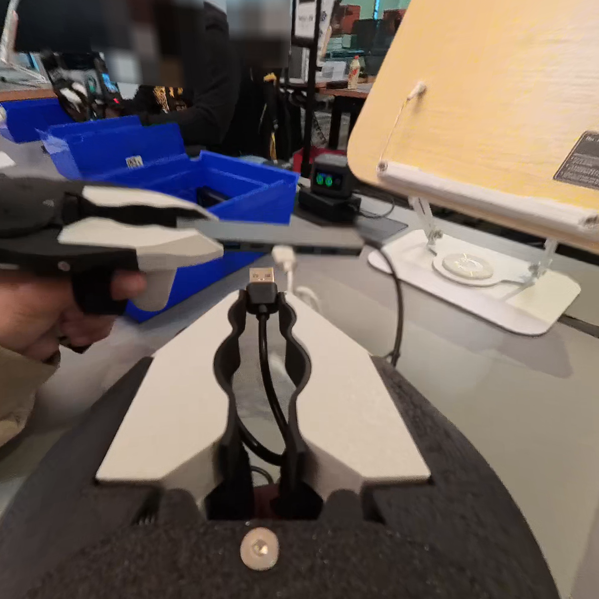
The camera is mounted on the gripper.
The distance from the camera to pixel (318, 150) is 281 cm.
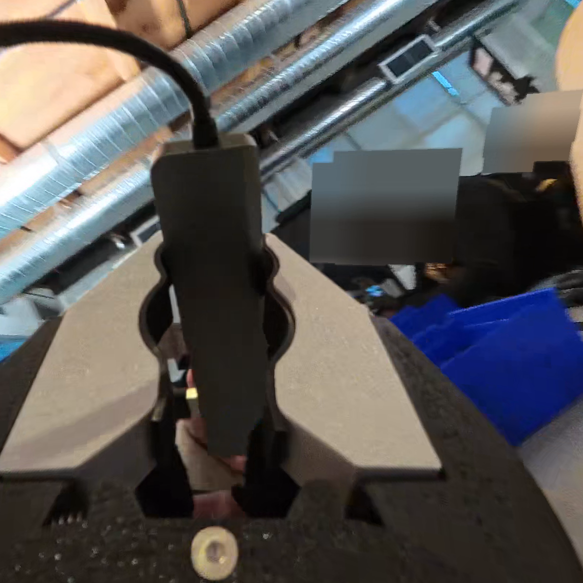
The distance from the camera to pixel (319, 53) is 369 cm.
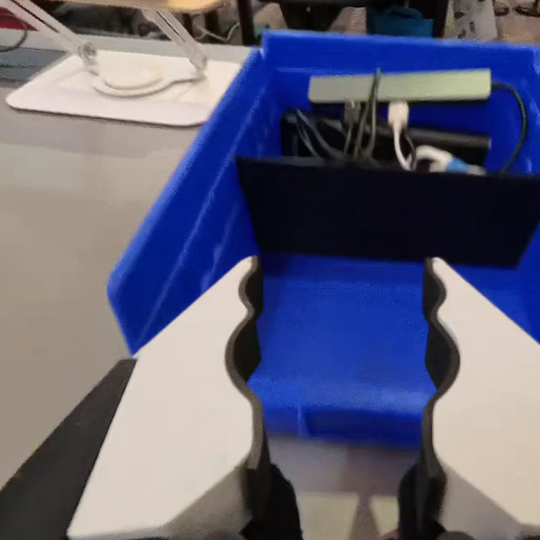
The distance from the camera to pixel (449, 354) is 9 cm.
